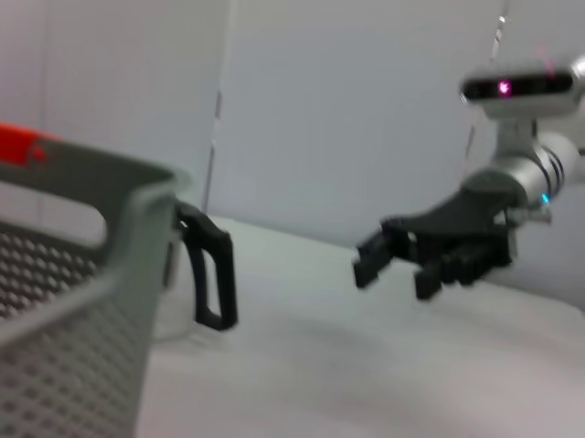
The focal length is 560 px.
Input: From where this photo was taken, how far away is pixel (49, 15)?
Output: 513 mm.
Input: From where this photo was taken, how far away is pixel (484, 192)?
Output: 458 mm.
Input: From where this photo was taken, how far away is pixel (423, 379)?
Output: 519 mm.
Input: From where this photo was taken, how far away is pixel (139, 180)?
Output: 324 mm.
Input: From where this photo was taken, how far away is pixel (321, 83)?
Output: 830 mm.
